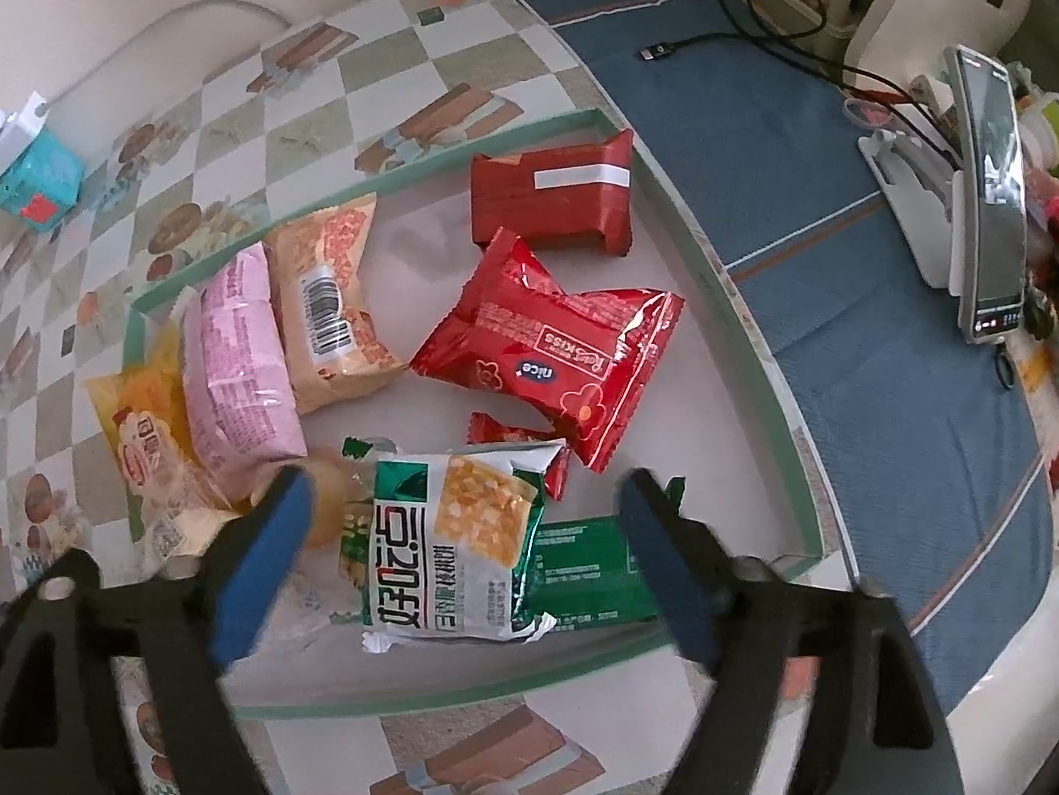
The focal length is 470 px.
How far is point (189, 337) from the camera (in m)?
0.17
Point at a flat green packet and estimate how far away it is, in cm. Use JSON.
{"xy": [596, 571], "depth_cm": 14.1}
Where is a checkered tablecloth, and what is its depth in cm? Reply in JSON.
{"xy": [330, 70], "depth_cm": 30.9}
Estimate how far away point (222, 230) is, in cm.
26.9
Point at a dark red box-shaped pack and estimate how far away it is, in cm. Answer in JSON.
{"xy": [553, 201], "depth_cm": 18.7}
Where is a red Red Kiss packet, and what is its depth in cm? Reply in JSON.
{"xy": [553, 348], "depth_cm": 15.7}
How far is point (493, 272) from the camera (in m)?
0.18
